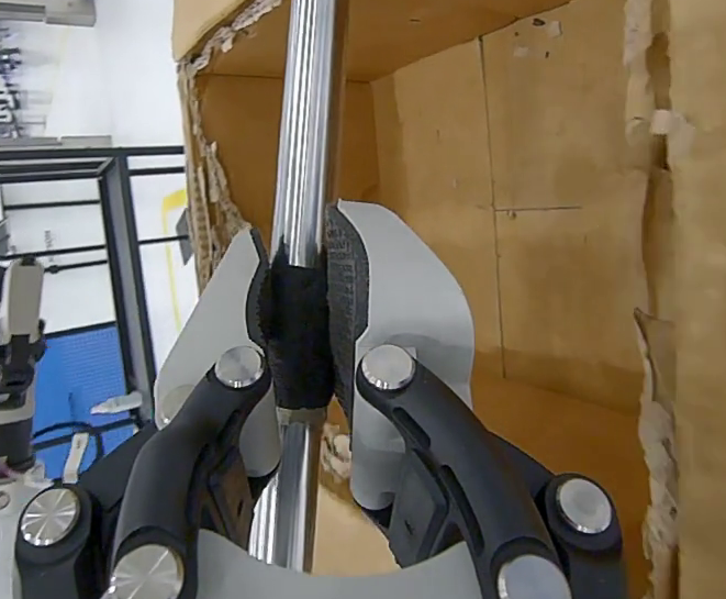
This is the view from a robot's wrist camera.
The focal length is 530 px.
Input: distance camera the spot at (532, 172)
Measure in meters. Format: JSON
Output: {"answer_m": 0.300}
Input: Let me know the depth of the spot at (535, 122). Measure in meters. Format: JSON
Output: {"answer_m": 0.290}
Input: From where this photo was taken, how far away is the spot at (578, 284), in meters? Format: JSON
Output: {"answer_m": 0.295}
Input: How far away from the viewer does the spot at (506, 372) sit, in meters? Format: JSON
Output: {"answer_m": 0.357}
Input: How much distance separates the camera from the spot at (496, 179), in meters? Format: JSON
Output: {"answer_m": 0.324}
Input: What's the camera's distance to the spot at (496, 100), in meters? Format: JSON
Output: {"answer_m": 0.308}
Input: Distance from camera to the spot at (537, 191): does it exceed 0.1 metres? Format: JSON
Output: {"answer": true}
